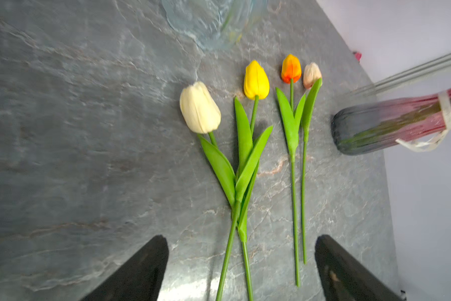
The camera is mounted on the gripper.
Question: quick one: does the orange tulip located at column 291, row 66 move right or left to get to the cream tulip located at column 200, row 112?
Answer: left

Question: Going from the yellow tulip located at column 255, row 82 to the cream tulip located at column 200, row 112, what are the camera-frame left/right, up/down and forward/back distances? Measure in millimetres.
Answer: left 56 mm / down 47 mm / back 60 mm

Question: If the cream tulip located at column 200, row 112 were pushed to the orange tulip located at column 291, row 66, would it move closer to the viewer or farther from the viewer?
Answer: farther

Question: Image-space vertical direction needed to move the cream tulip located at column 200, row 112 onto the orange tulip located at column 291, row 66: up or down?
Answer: up

